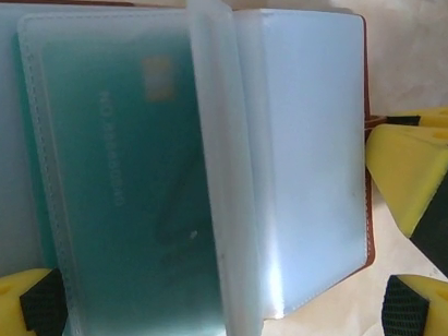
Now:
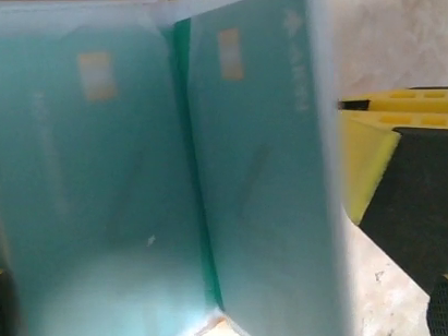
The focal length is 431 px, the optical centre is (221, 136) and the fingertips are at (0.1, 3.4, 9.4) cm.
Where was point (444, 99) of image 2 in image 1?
out of view
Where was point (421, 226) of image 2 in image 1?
out of view
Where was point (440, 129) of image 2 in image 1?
out of view
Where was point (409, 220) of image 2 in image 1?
out of view
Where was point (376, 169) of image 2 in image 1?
[430, 183]
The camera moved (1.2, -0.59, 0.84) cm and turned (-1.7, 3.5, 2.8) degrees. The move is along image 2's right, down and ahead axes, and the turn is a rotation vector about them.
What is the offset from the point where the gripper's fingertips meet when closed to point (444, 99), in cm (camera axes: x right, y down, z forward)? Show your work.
In image 1: out of view, so can't triangulate
Depth ≈ 16.0 cm
Right of the camera = (x - centre x) × depth / focal length = (444 - 221) × 16.0 / 431 = 8.3 cm
Down from the camera = (y - centre y) × depth / focal length = (99 - 136) × 16.0 / 431 = -1.4 cm
Offset = (right, down, depth) - fingertips = (8.3, -1.4, 16.0) - (0.1, 3.4, 9.4) = (8.2, -4.8, 6.6) cm
If I closed now, would that point be between the fingertips? no
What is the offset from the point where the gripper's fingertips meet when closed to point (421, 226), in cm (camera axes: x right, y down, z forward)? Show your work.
In image 1: out of view, so can't triangulate
Depth ≈ 13.2 cm
Right of the camera = (x - centre x) × depth / focal length = (421 - 221) × 13.2 / 431 = 6.1 cm
Down from the camera = (y - centre y) × depth / focal length = (226 - 136) × 13.2 / 431 = 2.8 cm
Offset = (right, down, depth) - fingertips = (6.1, 2.8, 13.2) - (0.1, 3.4, 9.4) = (6.0, -0.6, 3.8) cm
If I closed now, would that point be between the fingertips? no
